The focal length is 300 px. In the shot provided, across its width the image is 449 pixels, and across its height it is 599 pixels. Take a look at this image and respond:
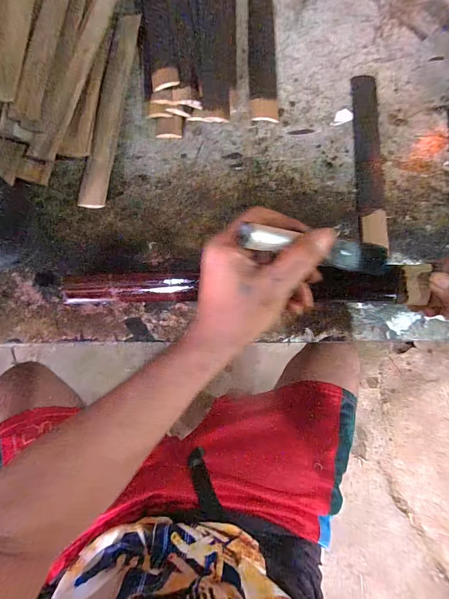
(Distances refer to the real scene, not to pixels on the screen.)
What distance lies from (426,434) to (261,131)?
0.939 meters

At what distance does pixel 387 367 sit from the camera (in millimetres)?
939

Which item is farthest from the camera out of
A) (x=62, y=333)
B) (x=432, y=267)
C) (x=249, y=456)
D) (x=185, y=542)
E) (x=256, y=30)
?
(x=256, y=30)

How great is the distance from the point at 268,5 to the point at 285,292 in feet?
1.949

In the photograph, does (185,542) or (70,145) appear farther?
(70,145)

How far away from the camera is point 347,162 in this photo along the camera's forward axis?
49.1 centimetres

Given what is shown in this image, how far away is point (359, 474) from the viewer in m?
0.908

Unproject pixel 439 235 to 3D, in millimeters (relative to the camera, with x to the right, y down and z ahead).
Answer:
(335, -100, 472)

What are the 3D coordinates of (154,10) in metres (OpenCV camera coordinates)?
(-0.113, -0.467, 0.490)

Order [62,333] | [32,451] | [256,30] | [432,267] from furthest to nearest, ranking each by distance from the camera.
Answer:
[256,30] > [62,333] > [432,267] > [32,451]

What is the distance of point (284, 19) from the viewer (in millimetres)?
528

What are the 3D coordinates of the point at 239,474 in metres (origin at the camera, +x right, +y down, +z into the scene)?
(0.022, 0.259, 0.450)

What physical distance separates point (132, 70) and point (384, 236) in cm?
47.4

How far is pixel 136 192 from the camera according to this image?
45.9 cm

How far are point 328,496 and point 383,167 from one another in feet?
1.679

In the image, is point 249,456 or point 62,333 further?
point 249,456

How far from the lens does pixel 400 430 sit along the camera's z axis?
916 mm

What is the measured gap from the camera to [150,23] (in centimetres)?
48.8

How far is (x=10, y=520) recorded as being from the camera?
8.52 inches

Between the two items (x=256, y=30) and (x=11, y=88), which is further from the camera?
(x=256, y=30)

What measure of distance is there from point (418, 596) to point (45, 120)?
1.422m

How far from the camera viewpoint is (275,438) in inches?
19.15

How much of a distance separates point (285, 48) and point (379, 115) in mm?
199
